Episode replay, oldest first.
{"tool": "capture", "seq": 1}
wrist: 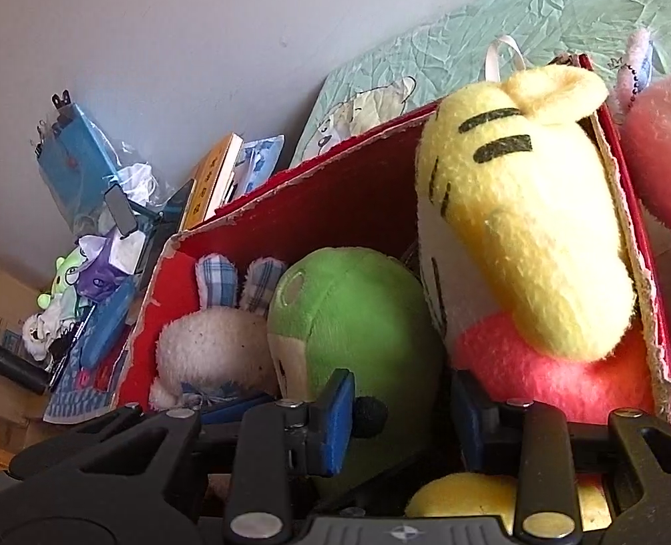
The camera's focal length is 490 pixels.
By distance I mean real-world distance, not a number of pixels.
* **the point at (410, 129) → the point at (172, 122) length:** 70.7 centimeters.
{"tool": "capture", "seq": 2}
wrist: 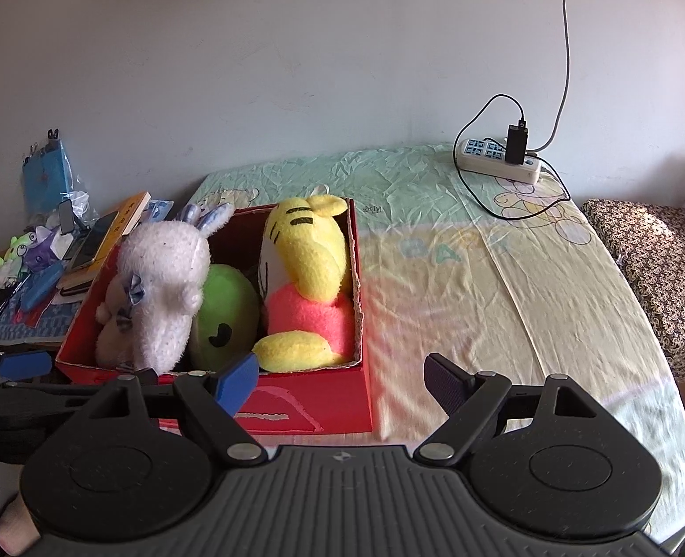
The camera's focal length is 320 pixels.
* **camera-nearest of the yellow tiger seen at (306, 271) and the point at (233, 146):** The yellow tiger seen at (306, 271).
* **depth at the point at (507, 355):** 31.3 centimeters.
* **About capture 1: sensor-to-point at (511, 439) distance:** 9.3 centimeters.
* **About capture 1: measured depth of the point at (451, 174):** 13.3 centimeters.
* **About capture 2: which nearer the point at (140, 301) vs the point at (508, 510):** The point at (508, 510).
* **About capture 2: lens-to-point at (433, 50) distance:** 52.3 centimeters.
